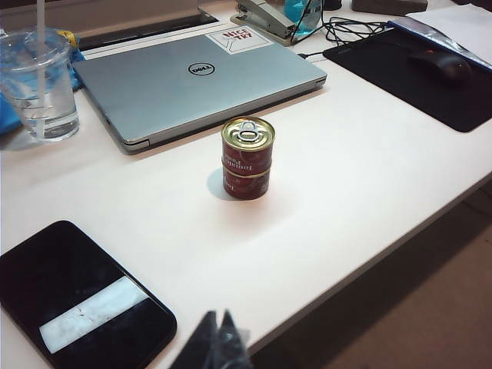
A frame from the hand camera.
- Would the tool's pointing direction hit within 2 centimeters of the pull-tab lid at (248, 134)? Return a boolean.
= False
- How far do the arm's fingertips sit from the laptop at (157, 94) (cm)?
= 43.8
- Ignoring left-right and up-down, how far ahead of the fingers along the gripper's pointing direction is the pull-tab lid at (248, 134) (cm)?
= 26.6
- Is the glossy black phone to the gripper's left or to its right?
= left
- Find the distance between the glossy black phone and the camera. I need it in cm.
= 27.9
